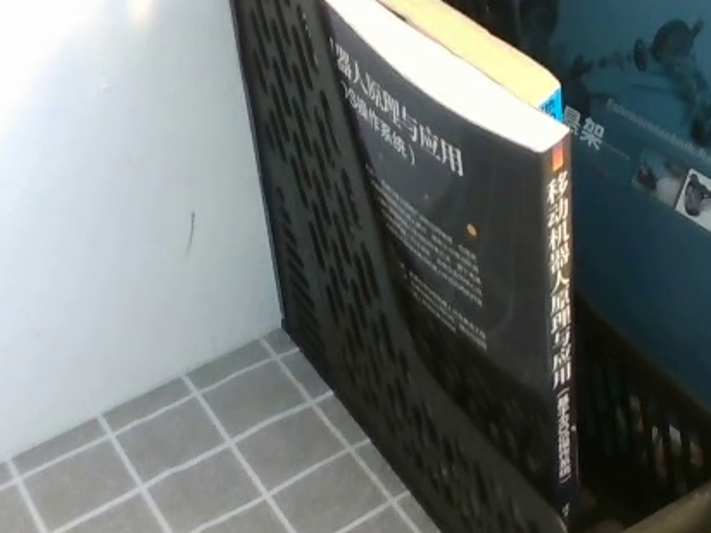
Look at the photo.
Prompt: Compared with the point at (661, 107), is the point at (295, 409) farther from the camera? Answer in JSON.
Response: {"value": true}

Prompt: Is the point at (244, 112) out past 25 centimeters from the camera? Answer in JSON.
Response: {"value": true}

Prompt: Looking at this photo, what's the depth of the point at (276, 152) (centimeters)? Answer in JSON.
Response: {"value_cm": 49.8}

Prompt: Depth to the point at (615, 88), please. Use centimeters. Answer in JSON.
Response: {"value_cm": 47.0}

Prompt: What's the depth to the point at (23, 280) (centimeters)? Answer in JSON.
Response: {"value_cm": 50.3}

